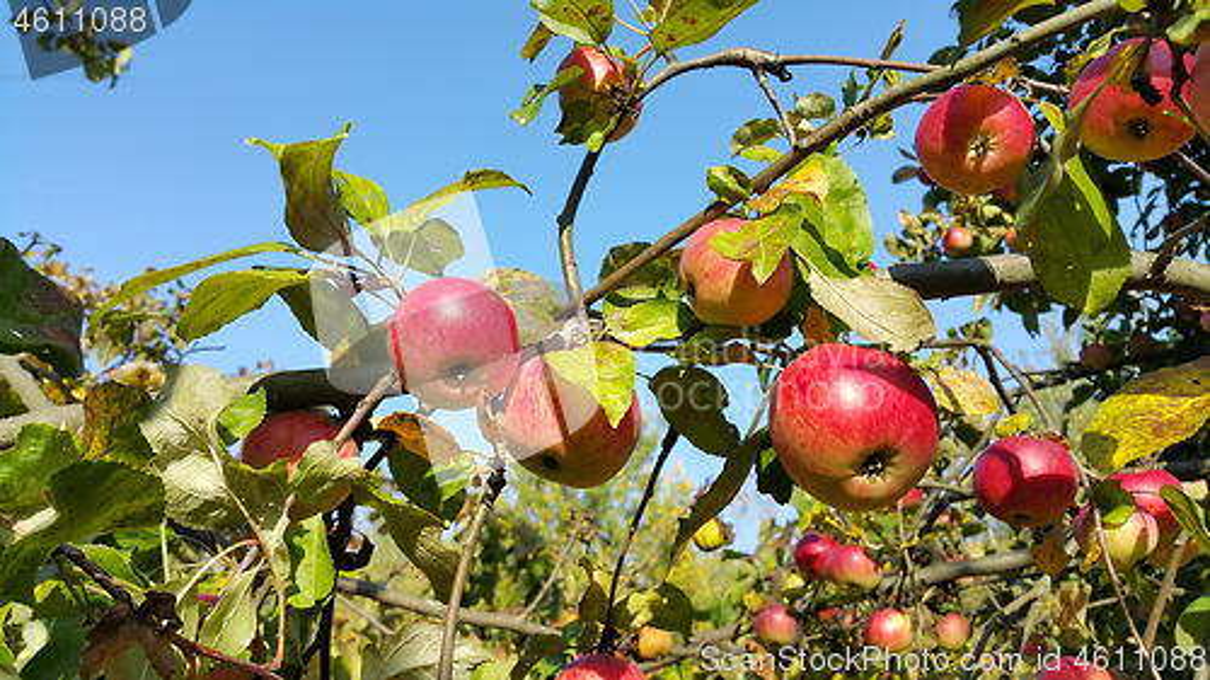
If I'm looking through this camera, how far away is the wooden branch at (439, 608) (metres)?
0.699 m
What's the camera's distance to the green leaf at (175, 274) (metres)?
0.383 m
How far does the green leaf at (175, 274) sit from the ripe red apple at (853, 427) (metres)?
0.291 m
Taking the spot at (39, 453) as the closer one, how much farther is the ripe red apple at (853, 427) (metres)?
0.082 m
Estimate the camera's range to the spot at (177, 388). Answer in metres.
0.387 m
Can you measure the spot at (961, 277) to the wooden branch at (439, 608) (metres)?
0.447 m
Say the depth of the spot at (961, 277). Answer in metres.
0.471 m
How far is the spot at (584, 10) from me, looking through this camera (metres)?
0.415 m
